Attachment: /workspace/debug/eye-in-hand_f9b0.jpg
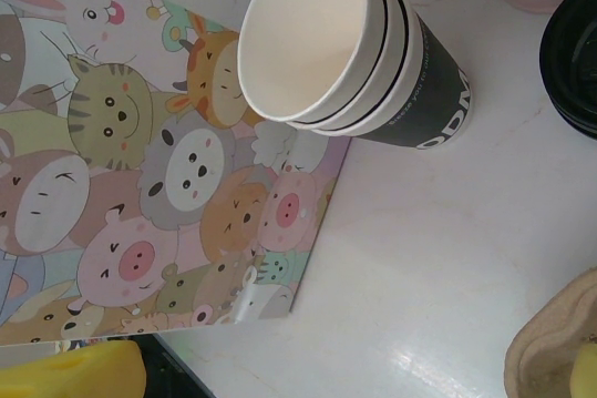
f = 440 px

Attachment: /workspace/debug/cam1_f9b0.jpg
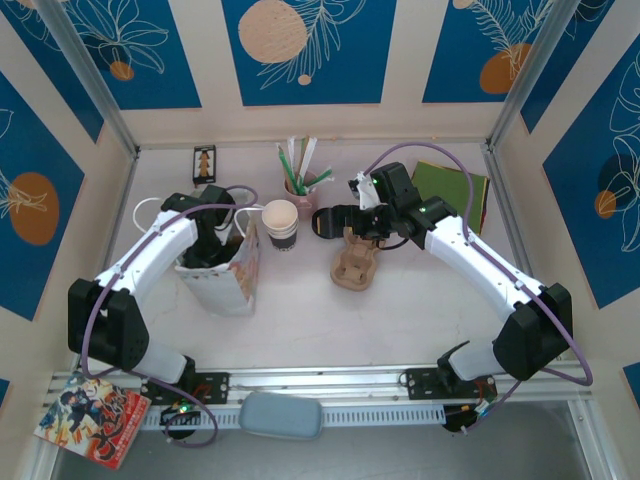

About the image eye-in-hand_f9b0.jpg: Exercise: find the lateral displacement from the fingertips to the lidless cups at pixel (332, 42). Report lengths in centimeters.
Left by 1.5 cm.

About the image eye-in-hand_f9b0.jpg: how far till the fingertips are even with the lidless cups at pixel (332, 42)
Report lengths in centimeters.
20.2 cm.

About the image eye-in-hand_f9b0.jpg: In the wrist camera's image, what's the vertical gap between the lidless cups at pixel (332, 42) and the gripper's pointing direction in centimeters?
Up by 4.4 cm.

